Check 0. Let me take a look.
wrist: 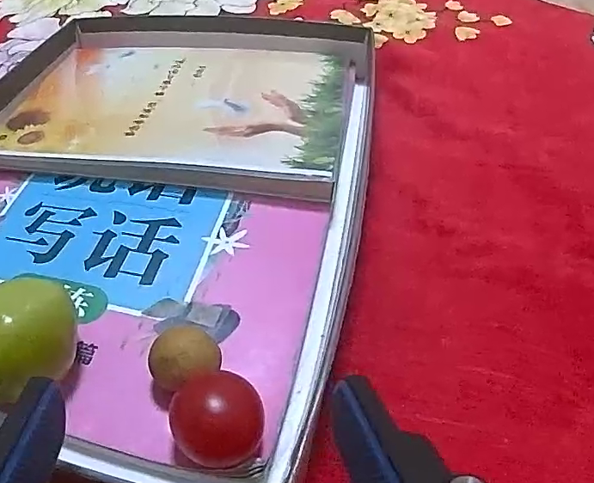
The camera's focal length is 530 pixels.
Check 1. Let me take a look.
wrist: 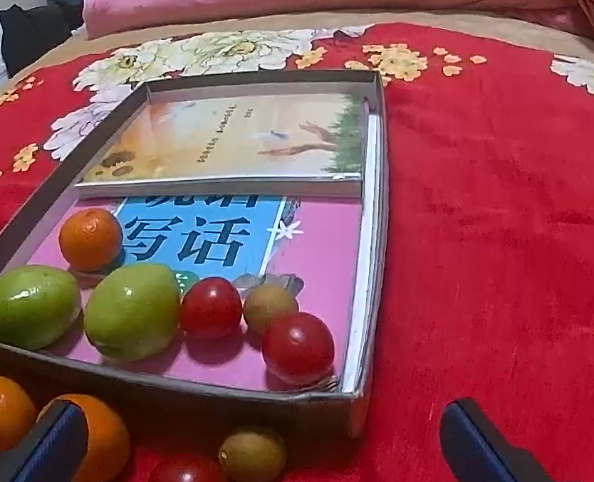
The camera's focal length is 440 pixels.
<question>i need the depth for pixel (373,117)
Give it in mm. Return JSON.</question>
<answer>{"estimate_mm": 327}</answer>
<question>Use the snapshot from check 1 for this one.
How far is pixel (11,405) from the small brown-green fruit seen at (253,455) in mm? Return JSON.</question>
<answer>{"estimate_mm": 116}</answer>
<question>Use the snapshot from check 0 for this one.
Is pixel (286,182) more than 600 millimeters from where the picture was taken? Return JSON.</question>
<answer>{"estimate": false}</answer>
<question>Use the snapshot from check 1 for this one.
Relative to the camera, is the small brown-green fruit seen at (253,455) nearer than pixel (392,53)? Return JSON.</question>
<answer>{"estimate": true}</answer>
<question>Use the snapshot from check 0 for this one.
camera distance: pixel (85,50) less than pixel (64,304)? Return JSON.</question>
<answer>{"estimate": false}</answer>
